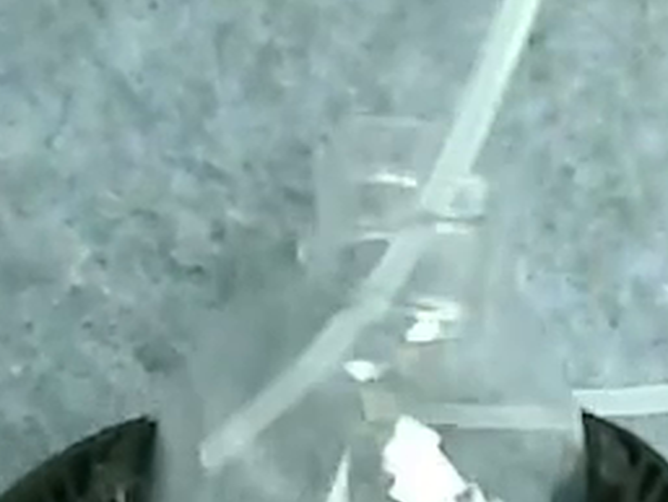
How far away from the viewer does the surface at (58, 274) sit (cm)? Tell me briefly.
Looking through the camera, the surface at (58, 274) is about 12.8cm away.
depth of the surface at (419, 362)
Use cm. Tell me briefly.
The distance between the lens and the surface at (419, 362) is 12.6cm.
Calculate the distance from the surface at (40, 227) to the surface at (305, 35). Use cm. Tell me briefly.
The surface at (40, 227) and the surface at (305, 35) sit about 3.5cm from each other.
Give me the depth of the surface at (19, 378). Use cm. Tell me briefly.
The surface at (19, 378) has a depth from the camera of 13.2cm.
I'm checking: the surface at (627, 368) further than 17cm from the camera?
No
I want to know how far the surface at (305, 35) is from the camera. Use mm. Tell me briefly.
From the lens, the surface at (305, 35) is about 119mm away.
